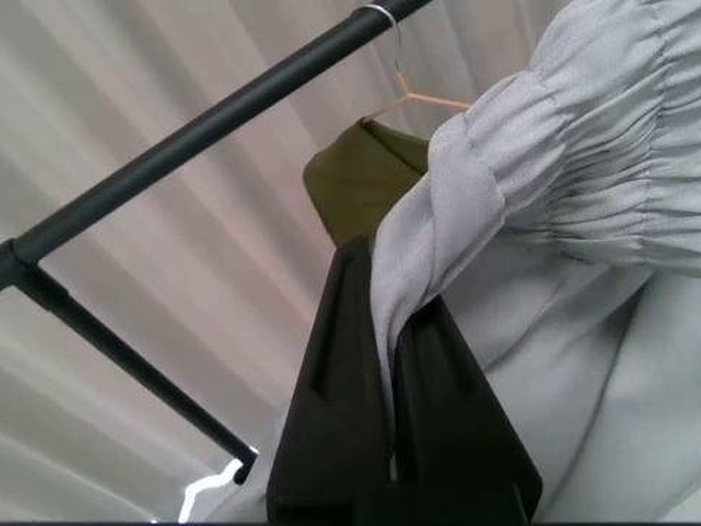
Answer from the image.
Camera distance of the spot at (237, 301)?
From the lens, the spot at (237, 301) is about 1250 millimeters away.
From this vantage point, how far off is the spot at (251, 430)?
Along the camera's viewing axis, the spot at (251, 430) is 1433 millimeters out.
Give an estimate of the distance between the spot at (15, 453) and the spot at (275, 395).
The spot at (15, 453) and the spot at (275, 395) sit about 697 millimeters from each other.
